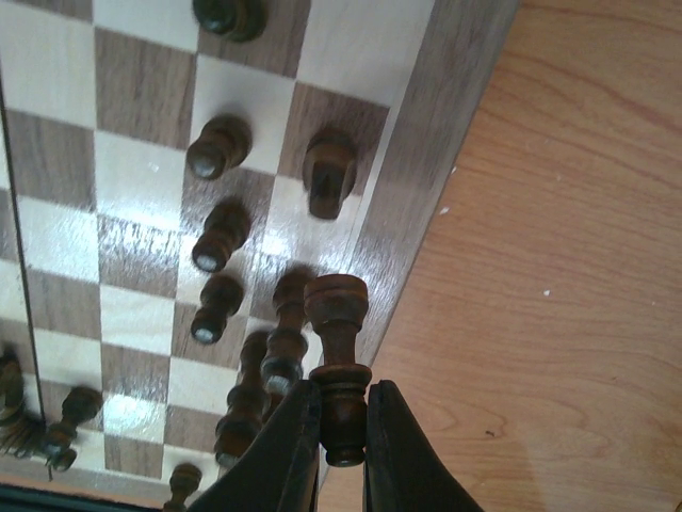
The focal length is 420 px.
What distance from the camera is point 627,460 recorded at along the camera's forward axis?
23.9 cm

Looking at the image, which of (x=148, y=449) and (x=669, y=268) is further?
(x=148, y=449)

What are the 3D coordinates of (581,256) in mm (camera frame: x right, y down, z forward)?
(103, 1, 177)

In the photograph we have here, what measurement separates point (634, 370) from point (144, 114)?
0.804ft

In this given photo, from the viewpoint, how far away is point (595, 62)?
141 millimetres

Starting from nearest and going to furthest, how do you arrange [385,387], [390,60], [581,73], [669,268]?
[385,387] → [390,60] → [581,73] → [669,268]

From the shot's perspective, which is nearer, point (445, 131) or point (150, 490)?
point (445, 131)

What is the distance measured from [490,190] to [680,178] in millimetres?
72

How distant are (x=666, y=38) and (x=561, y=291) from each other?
0.332ft

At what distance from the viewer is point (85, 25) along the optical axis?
0.391 ft

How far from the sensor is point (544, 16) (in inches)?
5.34

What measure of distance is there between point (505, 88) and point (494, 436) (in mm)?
186

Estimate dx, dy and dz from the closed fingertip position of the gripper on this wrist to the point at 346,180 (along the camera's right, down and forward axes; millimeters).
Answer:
(0, -52, 14)

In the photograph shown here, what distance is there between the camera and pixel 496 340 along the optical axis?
20.1cm

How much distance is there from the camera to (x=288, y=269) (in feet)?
0.515

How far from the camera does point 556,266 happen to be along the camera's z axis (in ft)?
0.590

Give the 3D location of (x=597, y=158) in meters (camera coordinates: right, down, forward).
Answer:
(0.098, -0.036, 0.157)

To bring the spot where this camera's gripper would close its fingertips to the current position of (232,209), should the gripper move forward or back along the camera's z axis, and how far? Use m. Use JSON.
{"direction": "forward", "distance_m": 0.048}

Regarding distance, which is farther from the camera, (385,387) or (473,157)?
(473,157)

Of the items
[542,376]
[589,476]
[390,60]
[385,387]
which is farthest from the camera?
[589,476]

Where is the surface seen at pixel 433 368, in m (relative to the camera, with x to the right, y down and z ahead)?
(0.047, 0.058, 0.211)

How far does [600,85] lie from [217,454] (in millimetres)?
179

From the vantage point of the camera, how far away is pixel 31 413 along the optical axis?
0.200 meters

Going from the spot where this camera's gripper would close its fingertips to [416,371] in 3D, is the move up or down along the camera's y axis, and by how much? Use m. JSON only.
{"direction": "down", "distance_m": 0.027}

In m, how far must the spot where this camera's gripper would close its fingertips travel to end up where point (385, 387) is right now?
0.015

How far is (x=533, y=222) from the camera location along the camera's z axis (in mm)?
171

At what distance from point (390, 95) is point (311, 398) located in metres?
0.091
